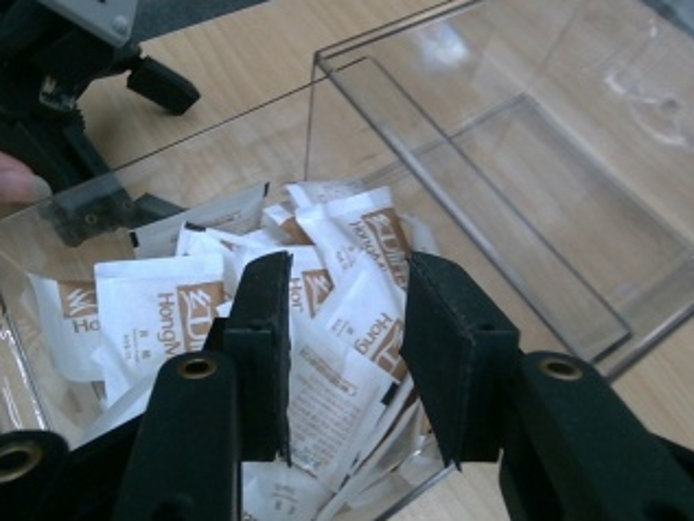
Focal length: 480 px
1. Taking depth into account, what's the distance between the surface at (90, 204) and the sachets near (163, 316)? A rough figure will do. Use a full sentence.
The straight-line distance between the surface at (90, 204) and the sachets near (163, 316) is 57 millimetres.
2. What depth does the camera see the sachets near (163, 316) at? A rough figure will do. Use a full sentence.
The image puts the sachets near (163, 316) at a depth of 178 millimetres.
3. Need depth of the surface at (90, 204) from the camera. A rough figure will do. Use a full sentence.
Along the camera's viewing axis, the surface at (90, 204) is 187 millimetres out.
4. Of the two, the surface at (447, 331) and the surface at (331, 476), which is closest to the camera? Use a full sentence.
Between the surface at (447, 331) and the surface at (331, 476), the one that comes first in depth is the surface at (447, 331).
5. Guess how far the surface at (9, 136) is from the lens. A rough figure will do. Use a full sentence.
The range from the camera to the surface at (9, 136) is 191 millimetres.
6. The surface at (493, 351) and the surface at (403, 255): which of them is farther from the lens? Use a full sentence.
Of the two, the surface at (493, 351) and the surface at (403, 255), the farther is the surface at (403, 255).
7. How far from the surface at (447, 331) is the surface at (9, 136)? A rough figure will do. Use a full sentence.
A string stretched from the surface at (9, 136) to the surface at (447, 331) would measure 204 millimetres.
